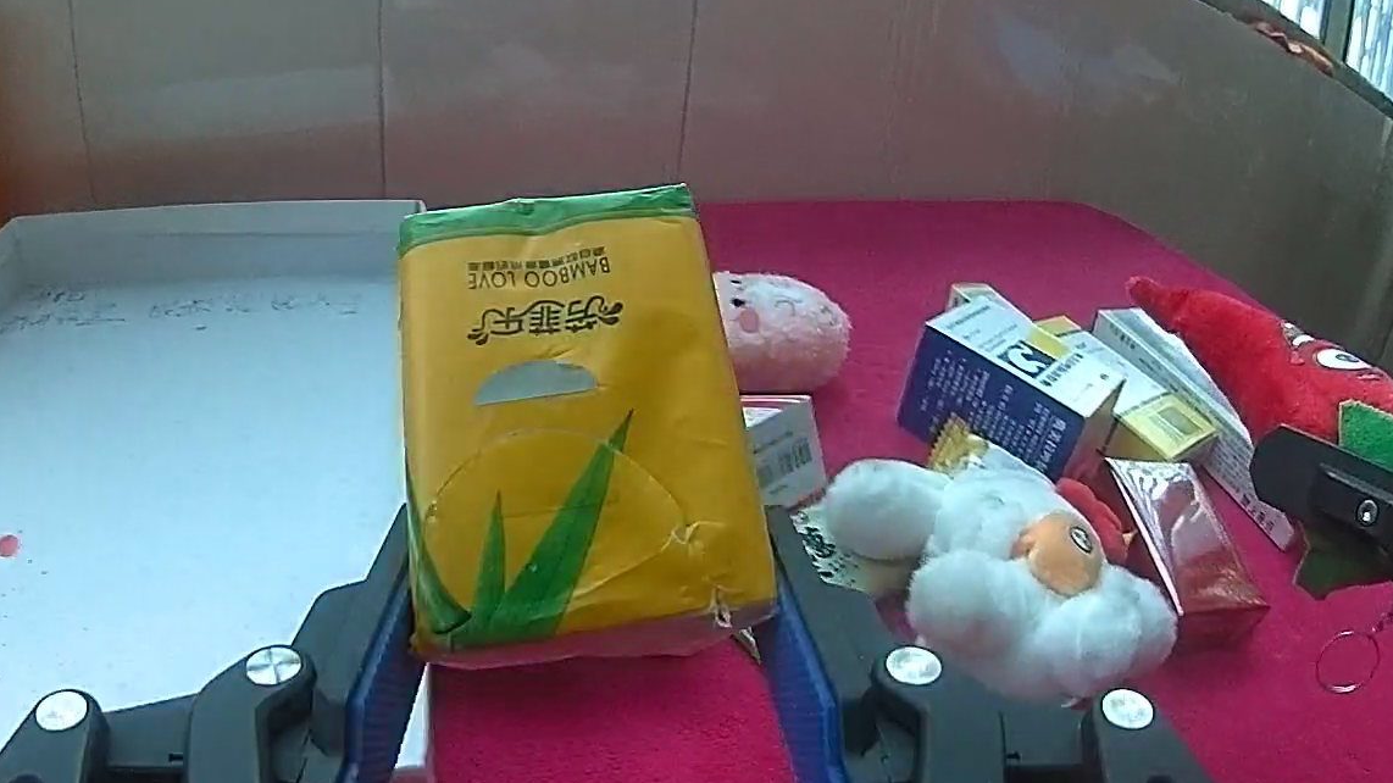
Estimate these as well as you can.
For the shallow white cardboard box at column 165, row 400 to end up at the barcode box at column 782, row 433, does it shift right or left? right
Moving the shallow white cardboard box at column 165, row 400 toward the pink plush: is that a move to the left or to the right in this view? right
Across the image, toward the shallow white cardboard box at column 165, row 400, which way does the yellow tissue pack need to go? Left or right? left
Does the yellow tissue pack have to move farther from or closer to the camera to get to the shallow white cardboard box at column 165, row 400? farther
